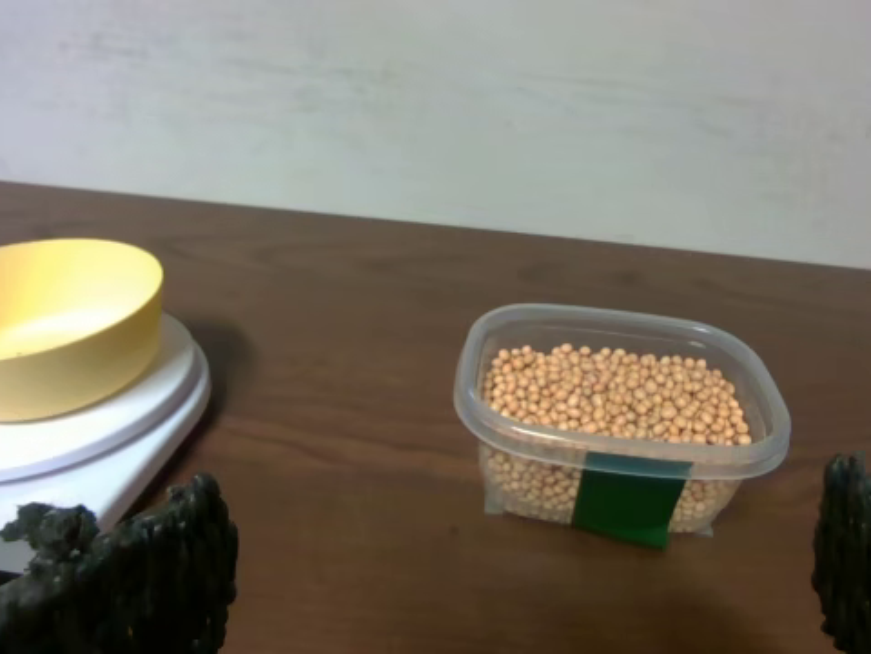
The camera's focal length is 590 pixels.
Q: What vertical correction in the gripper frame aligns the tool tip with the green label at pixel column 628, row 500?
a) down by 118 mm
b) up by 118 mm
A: a
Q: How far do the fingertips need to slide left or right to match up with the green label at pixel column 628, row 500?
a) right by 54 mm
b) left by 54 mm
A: a
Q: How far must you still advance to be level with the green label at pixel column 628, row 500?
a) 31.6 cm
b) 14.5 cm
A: b
